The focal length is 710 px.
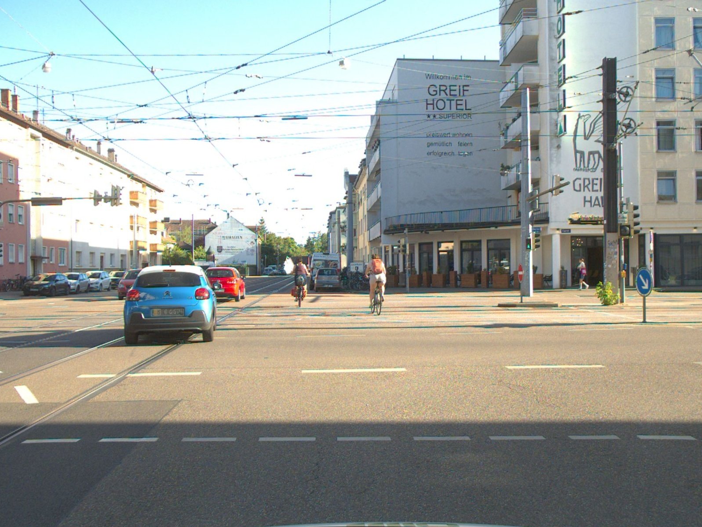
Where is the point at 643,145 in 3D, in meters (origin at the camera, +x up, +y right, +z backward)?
(6.49, 16.85, -40.46)

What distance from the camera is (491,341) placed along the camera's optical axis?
13.6 meters

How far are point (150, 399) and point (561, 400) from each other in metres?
4.54

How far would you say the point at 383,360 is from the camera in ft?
36.4

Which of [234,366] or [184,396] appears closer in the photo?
[184,396]

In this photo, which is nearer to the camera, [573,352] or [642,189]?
[573,352]

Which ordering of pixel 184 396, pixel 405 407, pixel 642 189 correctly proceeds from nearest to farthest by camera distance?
pixel 405 407 → pixel 184 396 → pixel 642 189

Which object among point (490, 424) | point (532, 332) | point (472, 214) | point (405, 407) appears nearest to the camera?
point (490, 424)

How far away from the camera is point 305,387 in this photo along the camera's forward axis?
860 centimetres

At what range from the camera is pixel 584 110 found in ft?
134

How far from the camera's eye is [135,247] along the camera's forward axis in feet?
257

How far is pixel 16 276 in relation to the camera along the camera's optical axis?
52067mm

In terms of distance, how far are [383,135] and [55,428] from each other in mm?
47122

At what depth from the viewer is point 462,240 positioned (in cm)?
4845

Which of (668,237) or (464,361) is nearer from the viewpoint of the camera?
(464,361)

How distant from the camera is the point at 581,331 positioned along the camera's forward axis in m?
14.8

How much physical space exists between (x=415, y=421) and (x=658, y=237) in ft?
126

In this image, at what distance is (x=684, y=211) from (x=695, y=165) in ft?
8.54

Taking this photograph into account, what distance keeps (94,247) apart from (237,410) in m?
66.4

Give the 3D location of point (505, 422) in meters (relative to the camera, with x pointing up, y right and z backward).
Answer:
(-1.46, 1.49, -6.79)

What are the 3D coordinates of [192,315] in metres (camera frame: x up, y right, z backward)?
(-0.91, -2.94, -13.21)

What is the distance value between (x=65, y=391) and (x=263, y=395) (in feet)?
7.98

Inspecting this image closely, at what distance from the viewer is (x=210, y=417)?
7013 mm
